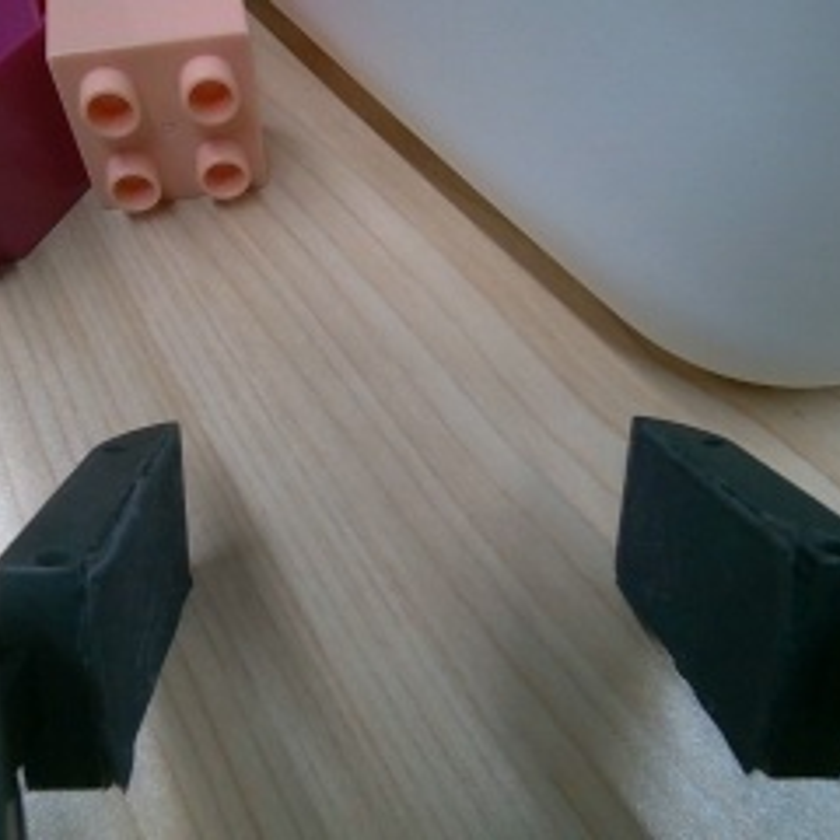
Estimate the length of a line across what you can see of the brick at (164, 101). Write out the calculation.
Actual span ≈ 3.0 cm
Opposite edges: (68, 109), (257, 94)
Span in pixels = √((257 - 68)² + (109 - 94)²) = 190 px
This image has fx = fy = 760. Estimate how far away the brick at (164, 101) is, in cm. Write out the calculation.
Distance = focal length · actual span / span in pixels = 760 · 3.0 / 190 = 12.0 cm
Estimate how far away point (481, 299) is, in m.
0.132
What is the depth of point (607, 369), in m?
0.125
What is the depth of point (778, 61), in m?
0.079
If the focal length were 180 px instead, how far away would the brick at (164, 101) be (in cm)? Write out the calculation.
Distance = focal length · actual span / span in pixels = 180 · 3.0 / 190 = 2.8 cm
